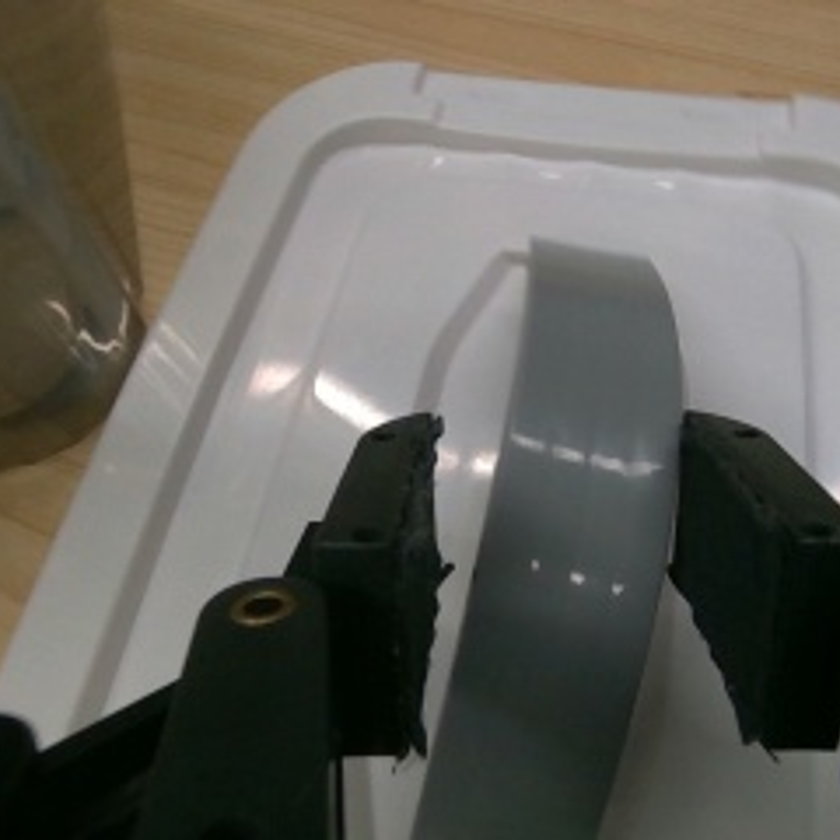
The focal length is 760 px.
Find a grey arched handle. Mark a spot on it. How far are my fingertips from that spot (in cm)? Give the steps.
Where the fingertips would meet: pixel (555, 464), depth: about 11.2 cm
Grey arched handle: pixel (579, 488), depth: about 9.1 cm
Ahead = object depth - fingertip depth = 9.1 - 11.2 = -2.1 cm
Right of the fingertips: about 0.1 cm
Down from the fingertips: about 0.2 cm
Distance = sqrt(ahead^2 + right^2 + down^2) = sqrt((-2.1)^2 + 0.1^2 + 0.2^2) = 2.1 cm
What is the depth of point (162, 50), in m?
0.21
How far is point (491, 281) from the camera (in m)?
0.18
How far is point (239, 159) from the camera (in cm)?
19.2
